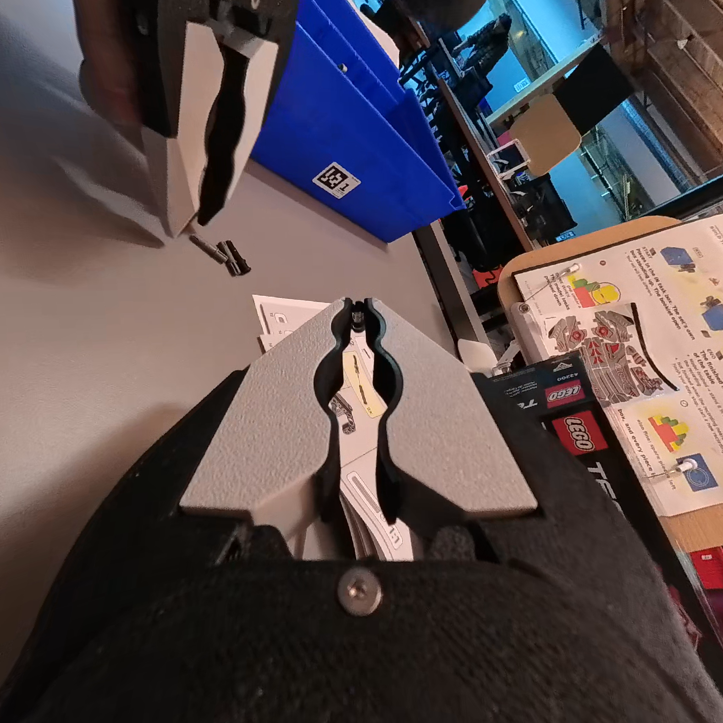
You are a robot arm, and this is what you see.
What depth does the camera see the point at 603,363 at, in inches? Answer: 16.0 inches
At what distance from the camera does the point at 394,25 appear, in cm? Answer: 286.9 centimeters
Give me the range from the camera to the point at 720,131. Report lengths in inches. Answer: 186.5 inches
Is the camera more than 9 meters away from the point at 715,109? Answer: no
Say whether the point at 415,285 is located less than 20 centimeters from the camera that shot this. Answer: no
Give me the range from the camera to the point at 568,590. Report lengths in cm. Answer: 5.6 centimeters
